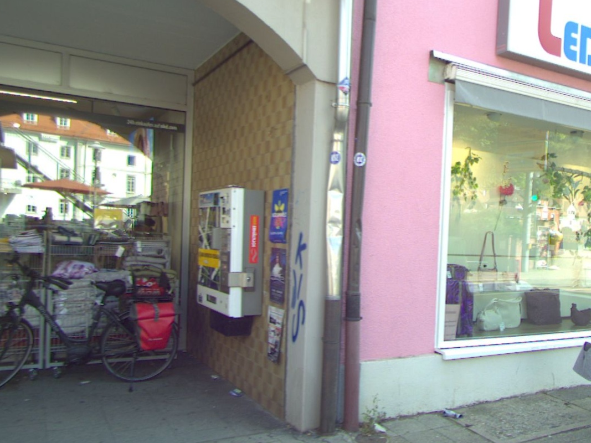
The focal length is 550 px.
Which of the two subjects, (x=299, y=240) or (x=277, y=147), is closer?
(x=299, y=240)

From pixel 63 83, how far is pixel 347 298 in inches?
159

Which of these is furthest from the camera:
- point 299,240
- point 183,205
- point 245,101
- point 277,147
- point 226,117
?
point 183,205

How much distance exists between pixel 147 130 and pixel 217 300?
3919 millimetres

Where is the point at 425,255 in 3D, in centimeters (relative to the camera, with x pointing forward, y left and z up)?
(444, -108, -27)

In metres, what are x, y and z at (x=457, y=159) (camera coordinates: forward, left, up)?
(5.84, -1.77, 0.65)

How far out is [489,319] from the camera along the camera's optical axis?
5.55m

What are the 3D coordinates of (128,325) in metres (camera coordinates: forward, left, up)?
(4.93, 1.47, -0.89)

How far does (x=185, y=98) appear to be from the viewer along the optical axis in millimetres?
6595

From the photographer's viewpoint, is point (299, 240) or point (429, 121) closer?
point (299, 240)

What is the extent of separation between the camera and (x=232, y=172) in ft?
16.9

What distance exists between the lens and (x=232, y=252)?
4.48 meters

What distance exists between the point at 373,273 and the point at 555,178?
277 centimetres

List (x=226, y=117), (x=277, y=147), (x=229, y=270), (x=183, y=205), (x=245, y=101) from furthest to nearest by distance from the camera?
(x=183, y=205) → (x=226, y=117) → (x=245, y=101) → (x=229, y=270) → (x=277, y=147)

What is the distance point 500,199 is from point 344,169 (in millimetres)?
2786

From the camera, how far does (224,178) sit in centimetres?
529

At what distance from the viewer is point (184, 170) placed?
6.59 metres

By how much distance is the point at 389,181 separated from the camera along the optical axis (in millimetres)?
4258

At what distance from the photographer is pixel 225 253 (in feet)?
14.7

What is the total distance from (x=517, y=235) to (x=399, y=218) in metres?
2.63

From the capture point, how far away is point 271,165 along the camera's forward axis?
4.43 metres

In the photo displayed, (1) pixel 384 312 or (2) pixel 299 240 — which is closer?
(2) pixel 299 240

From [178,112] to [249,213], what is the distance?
8.91 ft
